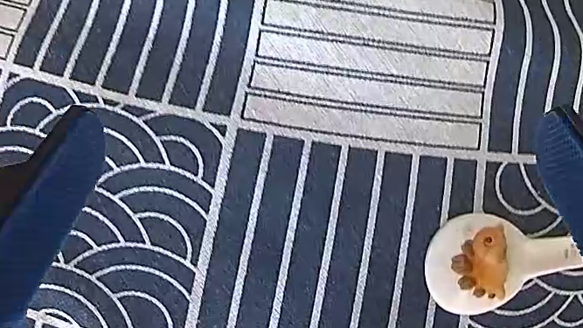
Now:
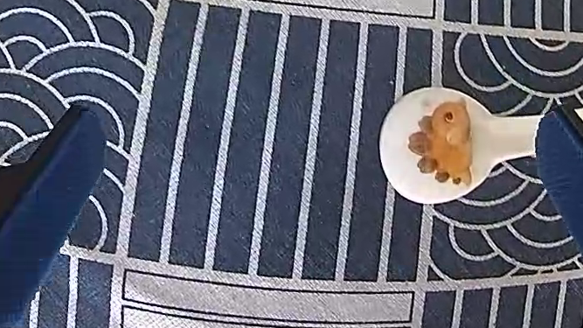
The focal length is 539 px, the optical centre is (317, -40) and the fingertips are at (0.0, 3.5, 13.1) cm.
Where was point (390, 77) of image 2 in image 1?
[437, 204]
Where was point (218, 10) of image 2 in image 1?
[282, 140]
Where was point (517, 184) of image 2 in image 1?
[544, 296]
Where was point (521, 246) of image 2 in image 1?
out of view
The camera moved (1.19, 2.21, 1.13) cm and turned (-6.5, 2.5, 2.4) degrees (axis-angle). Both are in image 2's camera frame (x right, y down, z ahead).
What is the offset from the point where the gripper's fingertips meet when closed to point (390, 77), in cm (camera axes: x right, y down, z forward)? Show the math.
Same point in image 1: (437, 204)
Lens distortion: too large to triangulate
Depth by eye ≈ 14.2 cm
Right of the camera = (x − centre x) × depth / focal length = (390 − 317) × 14.2 / 539 = 1.9 cm
Down from the camera = (y − centre y) × depth / focal length = (77 − (-40)) × 14.2 / 539 = 3.1 cm
From the fingertips = (right, down, depth) − fingertips = (1.9, 3.1, 14.2) − (0.0, 3.5, 13.1) = (1.9, -0.4, 1.1) cm
Between the fingers? maybe
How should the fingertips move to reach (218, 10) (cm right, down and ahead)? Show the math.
Same point in image 1: (282, 140)
Lens distortion: too large to triangulate
Depth by eye ≈ 14.3 cm
Right of the camera = (x − centre x) × depth / focal length = (218 − 317) × 14.3 / 539 = -2.6 cm
Down from the camera = (y − centre y) × depth / focal length = (10 − (-40)) × 14.3 / 539 = 1.3 cm
From the fingertips = (right, down, depth) − fingertips = (-2.6, 1.3, 14.3) − (0.0, 3.5, 13.1) = (-2.6, -2.2, 1.2) cm
Between the fingers? no
